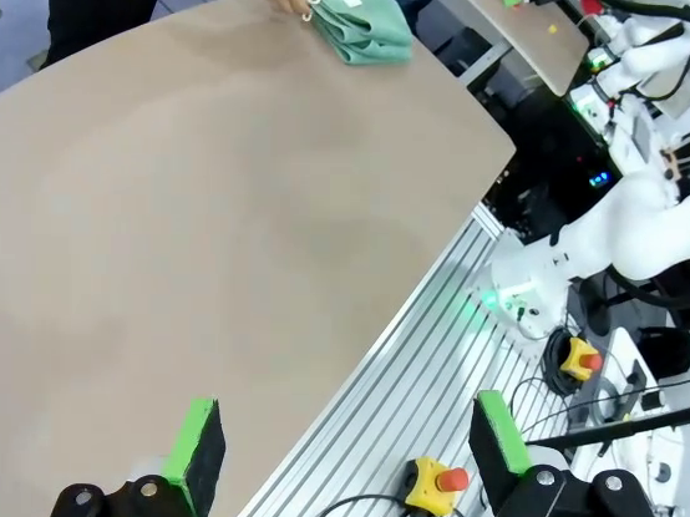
Prompt: What's the distance to the towels located at (364, 21) from the camera position? A rough figure will do.
Response: 805 millimeters

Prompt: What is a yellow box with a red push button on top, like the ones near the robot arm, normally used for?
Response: It is used to stop a machine quickly in an emergency.

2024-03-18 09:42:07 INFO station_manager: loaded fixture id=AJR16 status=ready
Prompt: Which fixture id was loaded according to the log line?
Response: Fixture id AJR16

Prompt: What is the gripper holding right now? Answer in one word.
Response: Nothing

Prompt: Distance of the surface at (35, 487) from the lens? A rough figure will do.
Response: 326 millimeters

Prompt: From the camera, how far is the yellow emergency stop located at (435, 485)? A rough figure will do.
Response: 622 millimeters

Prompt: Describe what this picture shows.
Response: A gripper with green-tipped fingers is above a mostly empty beige table with a folded green cloth at its far edge, next to a white robot arm on a ribbed metal surface.

